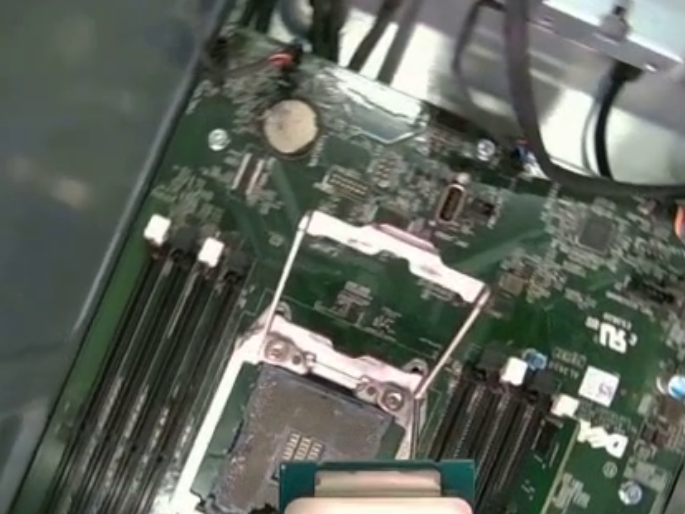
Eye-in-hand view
- Point to any open black socket, then give the depth in cm.
- x=305, y=442, 24 cm
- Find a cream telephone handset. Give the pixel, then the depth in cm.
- I can't find the cream telephone handset in this picture.
